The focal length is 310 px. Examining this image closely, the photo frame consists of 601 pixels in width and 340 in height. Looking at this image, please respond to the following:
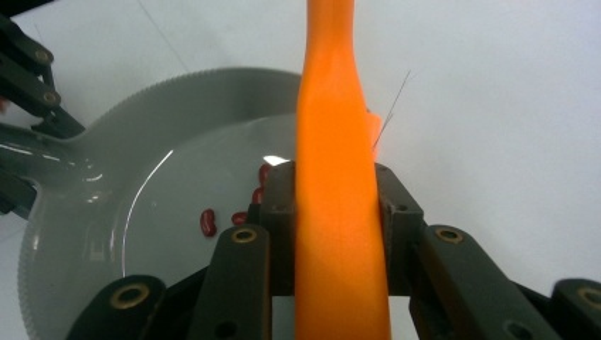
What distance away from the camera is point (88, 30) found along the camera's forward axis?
0.904 ft

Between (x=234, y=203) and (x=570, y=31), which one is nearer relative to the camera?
(x=234, y=203)

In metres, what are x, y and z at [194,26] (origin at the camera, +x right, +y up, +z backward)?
(-0.090, 0.125, -0.265)

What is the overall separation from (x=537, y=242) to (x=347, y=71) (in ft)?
0.424

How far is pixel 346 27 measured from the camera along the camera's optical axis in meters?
0.107

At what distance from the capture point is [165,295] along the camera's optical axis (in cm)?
6.0

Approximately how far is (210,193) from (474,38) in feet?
0.696

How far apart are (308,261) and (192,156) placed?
145 millimetres

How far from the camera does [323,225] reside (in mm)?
80

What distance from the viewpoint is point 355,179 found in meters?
0.086

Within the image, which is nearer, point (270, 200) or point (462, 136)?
point (270, 200)

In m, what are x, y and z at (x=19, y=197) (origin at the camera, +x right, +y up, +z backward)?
(-0.129, -0.012, -0.141)

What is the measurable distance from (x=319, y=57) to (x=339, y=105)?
2.1cm

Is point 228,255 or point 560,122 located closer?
point 228,255

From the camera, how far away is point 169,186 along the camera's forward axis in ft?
0.623

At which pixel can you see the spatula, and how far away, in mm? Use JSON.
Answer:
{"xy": [340, 206], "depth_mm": 83}

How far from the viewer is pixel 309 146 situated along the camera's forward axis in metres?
0.092

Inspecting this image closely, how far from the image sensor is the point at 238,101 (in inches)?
7.64
